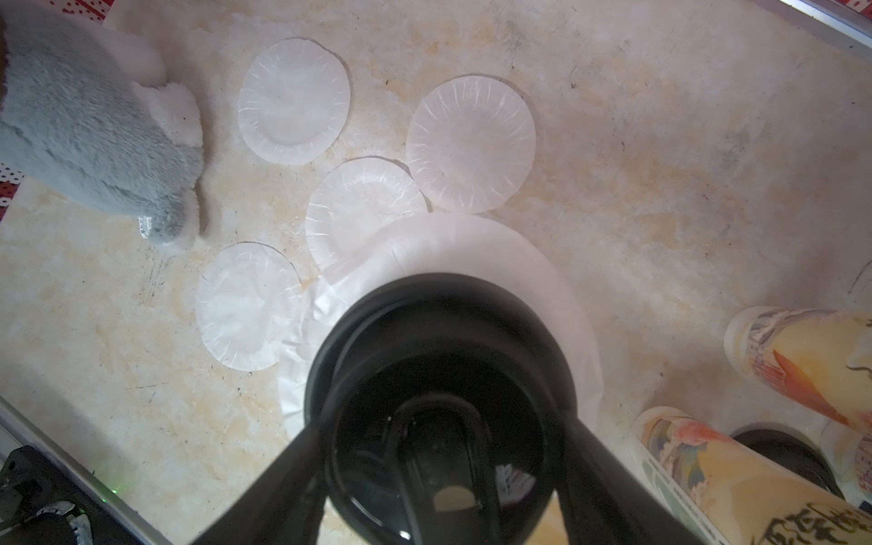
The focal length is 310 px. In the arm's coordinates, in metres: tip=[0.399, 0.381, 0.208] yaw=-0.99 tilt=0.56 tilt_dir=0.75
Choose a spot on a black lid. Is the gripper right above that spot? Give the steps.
Black lid: at (439, 330)
Spot straight below the gripper: (440, 442)
Error right in the image: about 0.000 m
Error up in the image: about 0.033 m
Image right, in the arm's axes = (cos(yaw), sin(yaw)) = (cos(-0.99), sin(-0.99)) = (0.549, -0.836)
Image up, in the arm's axes = (-sin(yaw), cos(yaw)) = (0.836, 0.549)
Move = error right * image right + error up * image up = 0.000 * (0.549, -0.836) + 0.033 * (0.836, 0.549) = (0.028, 0.018) m
Goal = tip + move = (0.399, 0.381) + (0.028, 0.018) = (0.427, 0.399) m
Length of the move = sqrt(0.028^2 + 0.018^2) = 0.033 m
Lined up (within 0.02 m)? 0.033 >= 0.02, so no
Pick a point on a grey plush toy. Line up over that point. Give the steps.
Grey plush toy: at (84, 132)
Spot straight below the gripper: (440, 442)
Error right in the image: about -0.280 m
Error up in the image: about 0.153 m
Image right, in the arm's axes = (cos(yaw), sin(yaw)) = (cos(-0.99), sin(-0.99)) = (0.549, -0.836)
Image up, in the arm's axes = (-sin(yaw), cos(yaw)) = (0.836, 0.549)
Move = error right * image right + error up * image up = -0.280 * (0.549, -0.836) + 0.153 * (0.836, 0.549) = (-0.026, 0.318) m
Goal = tip + move = (0.399, 0.381) + (-0.026, 0.318) = (0.373, 0.699) m
Length of the move = sqrt((-0.026)^2 + 0.318^2) = 0.319 m
Already lined up (within 0.02 m)? 0.319 >= 0.02, so no
